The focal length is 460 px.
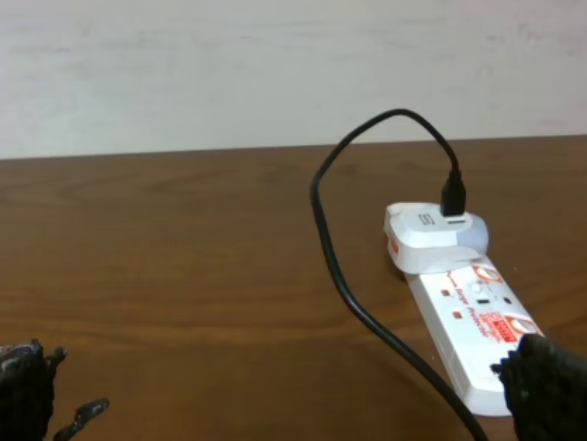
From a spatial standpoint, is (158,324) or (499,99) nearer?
(158,324)

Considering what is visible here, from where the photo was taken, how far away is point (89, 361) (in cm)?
30.4

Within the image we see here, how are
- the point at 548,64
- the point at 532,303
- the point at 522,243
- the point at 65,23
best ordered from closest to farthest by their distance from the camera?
the point at 532,303, the point at 522,243, the point at 65,23, the point at 548,64

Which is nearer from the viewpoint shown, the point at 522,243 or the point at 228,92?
the point at 522,243

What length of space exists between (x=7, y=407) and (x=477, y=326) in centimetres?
28.0

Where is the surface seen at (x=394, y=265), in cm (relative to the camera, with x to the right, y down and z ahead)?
(8.4, 3.7, 38.7)

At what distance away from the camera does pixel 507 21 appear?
0.56 m

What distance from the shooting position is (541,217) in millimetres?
453

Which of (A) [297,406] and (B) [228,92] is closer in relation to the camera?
(A) [297,406]

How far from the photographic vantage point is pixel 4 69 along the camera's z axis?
1.739ft

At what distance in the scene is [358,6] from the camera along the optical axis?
20.97 inches

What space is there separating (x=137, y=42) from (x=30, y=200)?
220mm

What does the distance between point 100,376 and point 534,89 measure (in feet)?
1.97

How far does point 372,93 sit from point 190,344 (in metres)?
0.41

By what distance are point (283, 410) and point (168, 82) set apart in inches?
16.85

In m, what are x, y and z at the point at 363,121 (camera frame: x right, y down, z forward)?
(0.092, -0.130, 0.606)

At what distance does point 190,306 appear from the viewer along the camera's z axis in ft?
1.14

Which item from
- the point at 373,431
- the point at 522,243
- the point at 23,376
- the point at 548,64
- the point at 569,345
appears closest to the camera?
the point at 23,376

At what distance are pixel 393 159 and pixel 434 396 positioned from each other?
1.102 ft

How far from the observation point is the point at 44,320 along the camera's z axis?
0.34m

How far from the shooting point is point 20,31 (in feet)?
1.68

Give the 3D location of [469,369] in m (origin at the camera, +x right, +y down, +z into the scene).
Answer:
(0.102, 0.087, 0.271)

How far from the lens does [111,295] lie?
14.22 inches
